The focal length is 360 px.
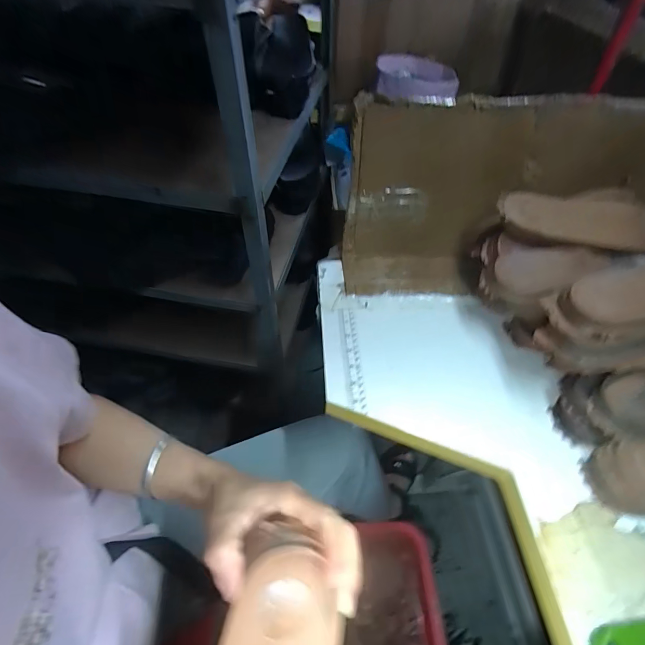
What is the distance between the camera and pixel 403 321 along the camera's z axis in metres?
0.538

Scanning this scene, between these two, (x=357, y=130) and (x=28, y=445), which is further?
(x=357, y=130)

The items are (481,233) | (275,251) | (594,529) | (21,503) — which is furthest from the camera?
(275,251)

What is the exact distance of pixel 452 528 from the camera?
0.932 meters

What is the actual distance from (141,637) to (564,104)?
2.536ft

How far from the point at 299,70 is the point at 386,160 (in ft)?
0.773

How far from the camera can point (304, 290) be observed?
102.7 centimetres

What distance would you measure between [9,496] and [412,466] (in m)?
0.900

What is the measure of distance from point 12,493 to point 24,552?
40 millimetres

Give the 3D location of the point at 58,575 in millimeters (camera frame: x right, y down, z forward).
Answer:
(-181, 174, 254)

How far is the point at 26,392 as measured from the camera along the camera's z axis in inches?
8.81

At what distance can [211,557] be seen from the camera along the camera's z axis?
0.776 feet

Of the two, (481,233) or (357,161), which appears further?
(481,233)

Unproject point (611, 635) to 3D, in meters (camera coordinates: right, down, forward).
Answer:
(0.252, 0.271, 0.303)

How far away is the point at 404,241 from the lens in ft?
1.927

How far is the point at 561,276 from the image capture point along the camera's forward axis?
0.465 m

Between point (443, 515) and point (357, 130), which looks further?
point (443, 515)

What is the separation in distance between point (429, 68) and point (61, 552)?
1013 millimetres

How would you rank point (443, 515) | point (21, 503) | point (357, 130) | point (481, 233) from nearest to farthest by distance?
point (21, 503), point (357, 130), point (481, 233), point (443, 515)

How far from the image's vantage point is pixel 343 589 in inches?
9.74

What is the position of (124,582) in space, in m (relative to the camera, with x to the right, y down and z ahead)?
(-0.186, 0.246, 0.348)

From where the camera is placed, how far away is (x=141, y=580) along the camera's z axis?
0.370 metres

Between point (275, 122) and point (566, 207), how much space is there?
0.530 metres
